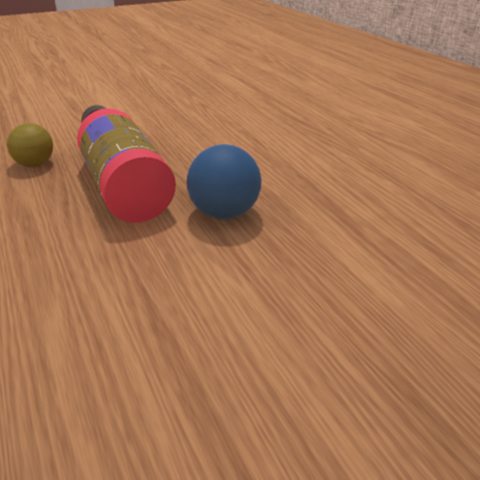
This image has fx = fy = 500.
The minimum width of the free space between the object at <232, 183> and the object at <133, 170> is 0.8cm.
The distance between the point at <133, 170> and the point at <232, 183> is 7.2cm.
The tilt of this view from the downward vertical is 54°.
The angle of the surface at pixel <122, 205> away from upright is 0°.
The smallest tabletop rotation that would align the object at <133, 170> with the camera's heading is 27°.
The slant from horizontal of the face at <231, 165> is 38°.
